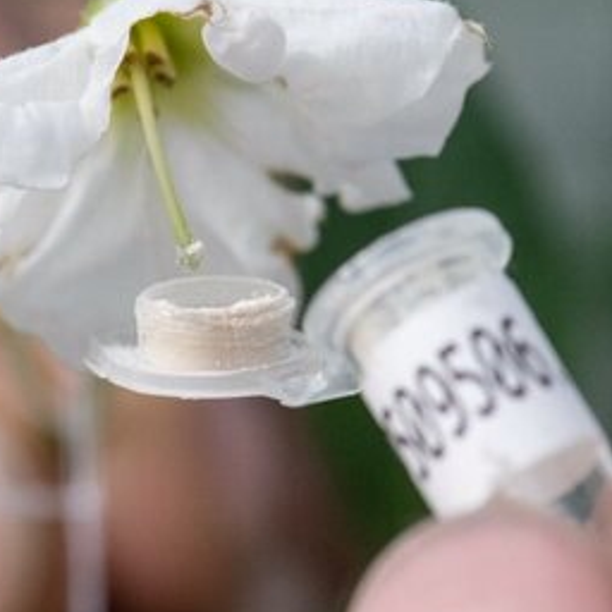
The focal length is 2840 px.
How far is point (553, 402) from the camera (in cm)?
17.6
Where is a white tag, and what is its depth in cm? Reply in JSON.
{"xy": [479, 402], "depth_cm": 17.5}
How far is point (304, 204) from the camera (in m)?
0.190
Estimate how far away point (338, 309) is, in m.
0.178
